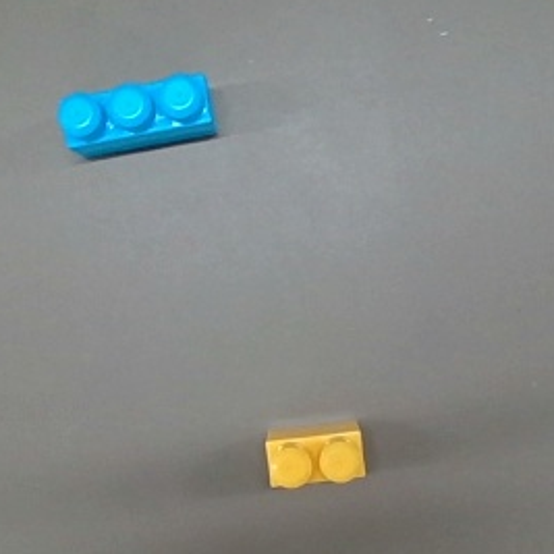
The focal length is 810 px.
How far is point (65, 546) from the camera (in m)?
0.573
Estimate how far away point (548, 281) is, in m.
0.544
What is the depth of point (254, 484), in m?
0.564
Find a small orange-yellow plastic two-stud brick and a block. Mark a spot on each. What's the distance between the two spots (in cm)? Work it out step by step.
Small orange-yellow plastic two-stud brick: at (318, 455), depth ≈ 52.0 cm
Block: at (133, 115), depth ≈ 49.8 cm
Offset in the image plane ≈ 24.3 cm
Depth offset = 52.0 - 49.8 = 2.2 cm
Straight-line distance = √(offset in the image plane² + depth offset²) = √(24.3² + 2.2²) = 24.4 cm
